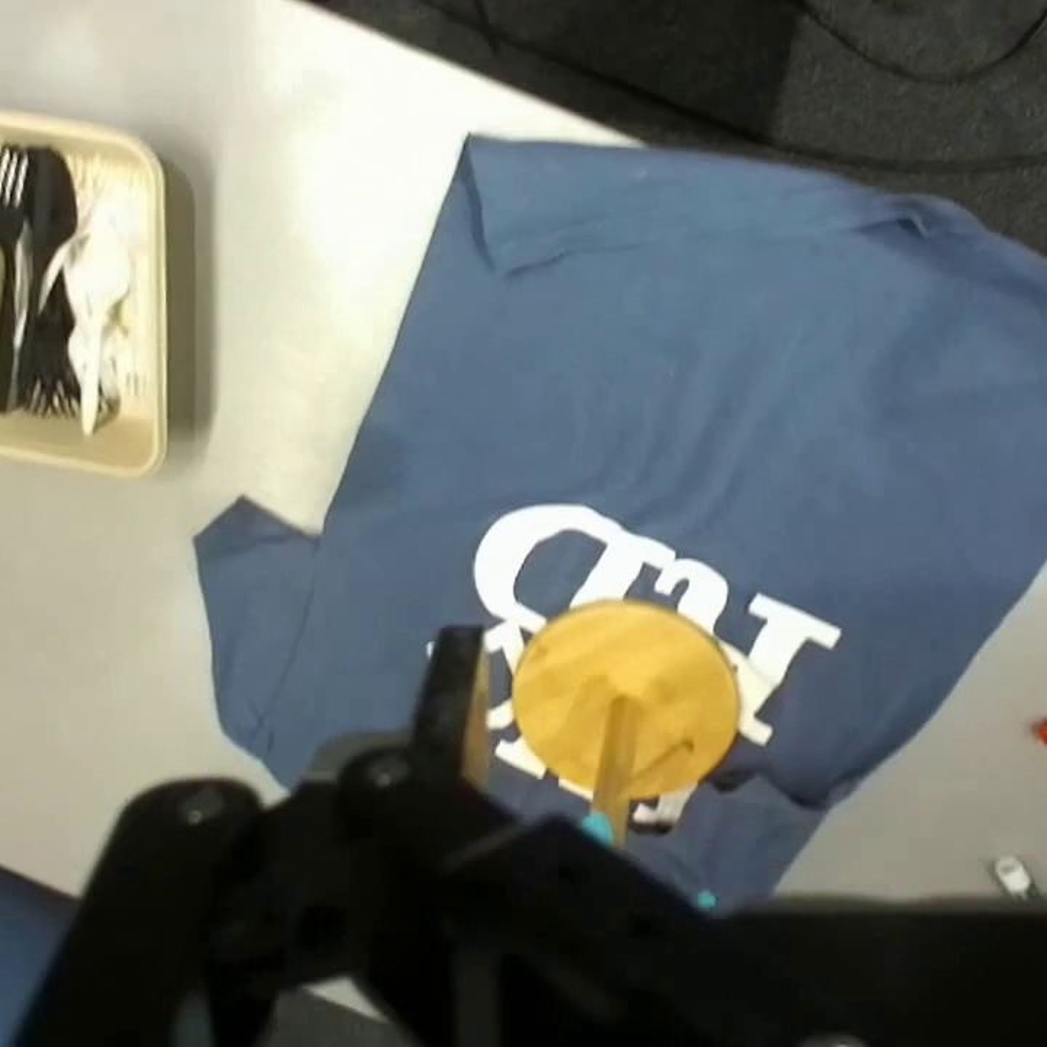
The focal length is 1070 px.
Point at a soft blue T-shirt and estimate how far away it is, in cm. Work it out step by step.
Position in the image: (762, 409)
Edges: (398, 338), (936, 707)
Size in the image = √((936 - 398)² + (707 - 338)²) = 652 px
Actual size ≈ 44.3 cm
Depth = focal length · actual size / size in the image = 1070 · 44.3 / 652 = 72.7 cm
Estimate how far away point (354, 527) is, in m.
0.756
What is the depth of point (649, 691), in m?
0.756
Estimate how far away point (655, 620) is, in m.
0.735
